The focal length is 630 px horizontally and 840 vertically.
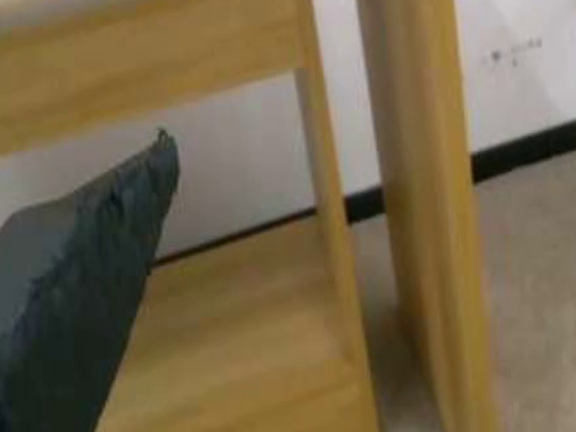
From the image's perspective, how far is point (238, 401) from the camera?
2.659ft

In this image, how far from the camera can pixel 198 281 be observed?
1.061 meters

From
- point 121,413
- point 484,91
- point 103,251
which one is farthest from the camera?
point 484,91

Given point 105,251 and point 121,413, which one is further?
point 121,413

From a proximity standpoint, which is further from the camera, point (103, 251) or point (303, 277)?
point (303, 277)

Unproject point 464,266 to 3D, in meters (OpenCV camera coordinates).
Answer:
(0.169, 0.036, 0.587)

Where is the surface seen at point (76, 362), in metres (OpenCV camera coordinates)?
(-0.028, 0.015, 0.094)

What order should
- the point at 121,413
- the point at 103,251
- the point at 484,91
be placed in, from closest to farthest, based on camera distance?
1. the point at 103,251
2. the point at 121,413
3. the point at 484,91

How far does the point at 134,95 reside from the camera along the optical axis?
66.6 centimetres

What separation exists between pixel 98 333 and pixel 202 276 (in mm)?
980

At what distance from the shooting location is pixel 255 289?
100.1 cm

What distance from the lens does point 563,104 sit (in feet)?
4.184

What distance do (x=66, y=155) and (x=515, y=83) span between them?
861 millimetres

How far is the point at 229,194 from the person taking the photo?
4.024 ft

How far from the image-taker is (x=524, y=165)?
1.289 meters

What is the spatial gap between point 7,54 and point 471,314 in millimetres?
484

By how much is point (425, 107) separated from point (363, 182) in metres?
0.674

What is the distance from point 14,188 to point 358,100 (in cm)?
60.9

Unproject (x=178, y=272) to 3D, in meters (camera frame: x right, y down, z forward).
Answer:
(-0.173, 0.068, 1.100)

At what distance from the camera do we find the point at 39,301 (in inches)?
3.39

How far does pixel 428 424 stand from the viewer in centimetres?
82.0

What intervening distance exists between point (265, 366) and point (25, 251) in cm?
76.9
